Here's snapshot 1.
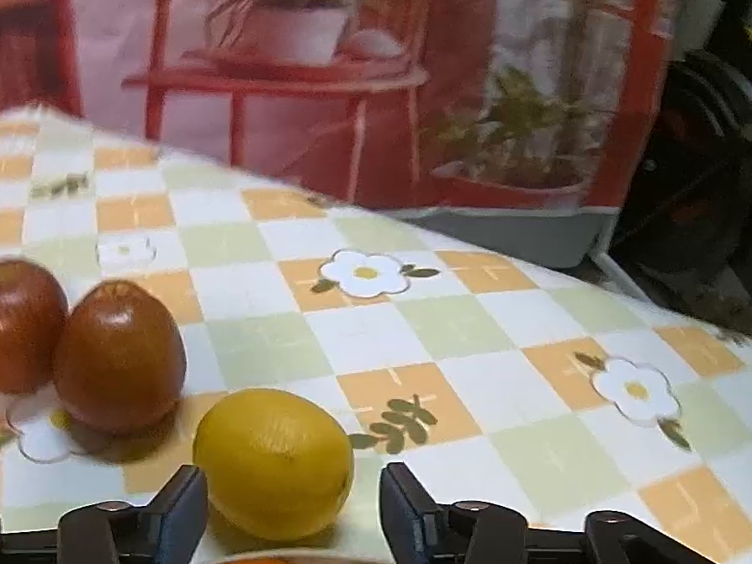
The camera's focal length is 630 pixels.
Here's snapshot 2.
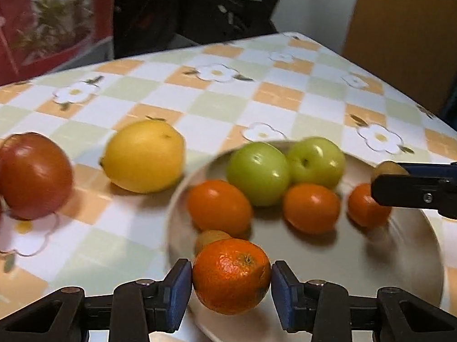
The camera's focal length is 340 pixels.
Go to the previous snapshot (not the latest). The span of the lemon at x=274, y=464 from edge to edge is 6.0 cm.
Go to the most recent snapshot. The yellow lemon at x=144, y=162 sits 23.3 cm from the camera.
